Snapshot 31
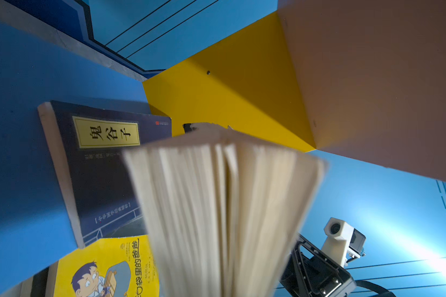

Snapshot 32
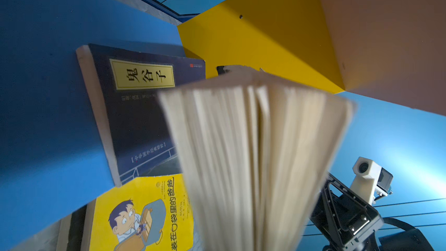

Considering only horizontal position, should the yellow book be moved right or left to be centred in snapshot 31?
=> Right
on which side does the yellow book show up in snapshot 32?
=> Left
